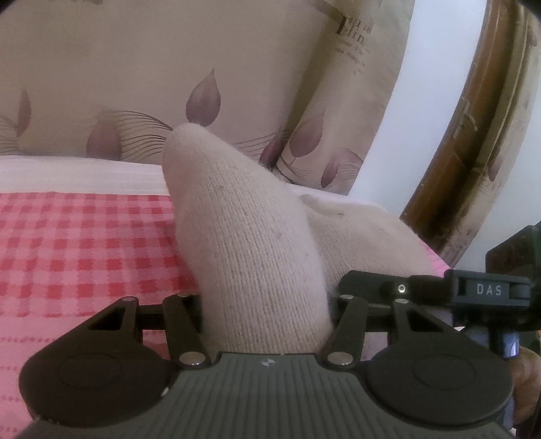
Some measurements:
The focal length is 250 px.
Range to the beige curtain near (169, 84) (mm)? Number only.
278
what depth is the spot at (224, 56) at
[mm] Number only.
288
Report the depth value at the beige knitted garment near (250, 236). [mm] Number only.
92
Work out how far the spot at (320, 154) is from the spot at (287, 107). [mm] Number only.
105
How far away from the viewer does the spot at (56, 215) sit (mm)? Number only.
172
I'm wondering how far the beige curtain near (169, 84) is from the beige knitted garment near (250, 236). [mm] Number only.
292
